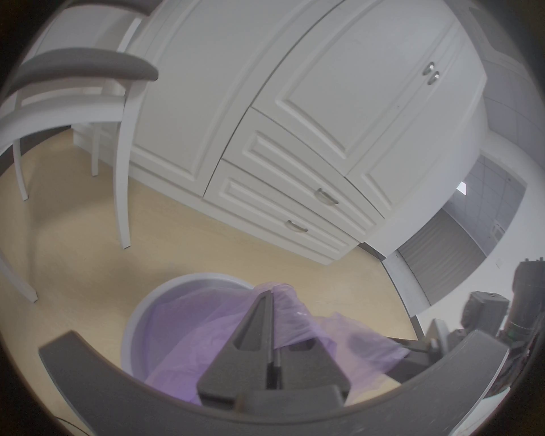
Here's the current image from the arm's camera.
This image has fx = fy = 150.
Tell me the distance between the camera and the surface at [241, 157]. Use centimeters.
Answer:
44.3 centimetres
Give the depth of the surface at [302, 286] relative to the camera. Use centimeters.
Answer:
62.5 centimetres
Find how much deeper the surface at [213, 175] is than the surface at [249, 100] in this image. Use centimeters.
Answer:
13.6 centimetres
Would you say the surface at [241, 186] is behind the surface at [289, 217], depth-wise, from the camera's view?
Answer:
No
Let me know the depth of the surface at [294, 269]. Use centimeters.
Answer:
68.5 centimetres
What's the spatial distance between the surface at [213, 175] and the surface at [294, 269]? Use centimeters.
Answer:
54.3 centimetres
How far apart, point to point, are the surface at [302, 286] and the surface at [241, 186]? Use centimeters.
Answer:
50.0 centimetres
